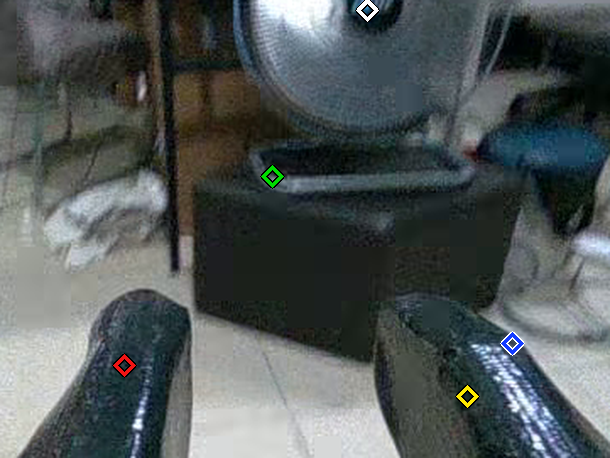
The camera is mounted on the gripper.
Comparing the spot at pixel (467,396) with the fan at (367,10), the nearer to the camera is the spot at pixel (467,396).
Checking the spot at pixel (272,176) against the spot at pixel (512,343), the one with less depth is the spot at pixel (512,343).
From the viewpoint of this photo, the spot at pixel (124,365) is 69mm away.
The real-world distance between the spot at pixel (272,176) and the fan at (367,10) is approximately 299mm.
